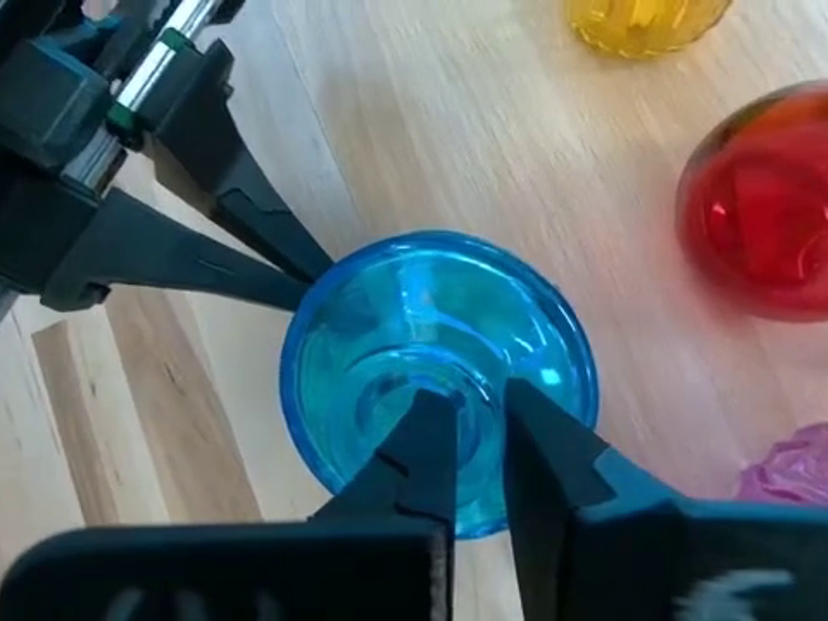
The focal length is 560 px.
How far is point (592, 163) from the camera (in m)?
0.198
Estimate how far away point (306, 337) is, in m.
0.121
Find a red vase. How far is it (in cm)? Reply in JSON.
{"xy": [821, 181], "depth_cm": 12.9}
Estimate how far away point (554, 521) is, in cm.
7.3
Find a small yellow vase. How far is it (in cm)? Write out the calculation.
Position in the image: (635, 28)
Edges: (575, 29), (709, 29)
Span in pixels = 709 - 575 = 134 px
Physical span ≈ 4.4 cm
Distance from the camera = focal length · physical span / span in pixels = 560 · 4.4 / 134 = 18.4 cm
